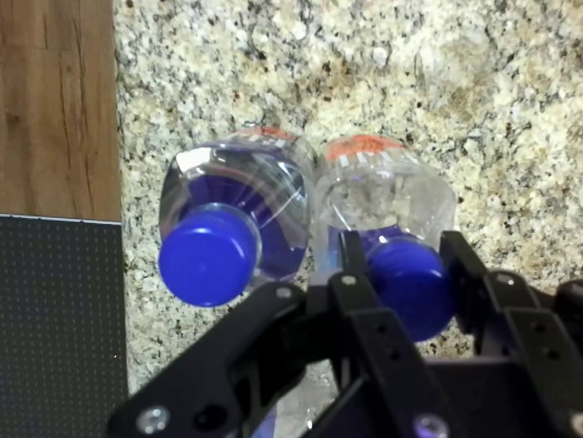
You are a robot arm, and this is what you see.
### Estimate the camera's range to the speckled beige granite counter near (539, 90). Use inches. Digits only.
11.4

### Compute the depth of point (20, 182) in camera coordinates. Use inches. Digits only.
48.4

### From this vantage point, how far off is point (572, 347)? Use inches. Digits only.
3.5

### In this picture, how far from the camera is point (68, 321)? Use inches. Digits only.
52.4

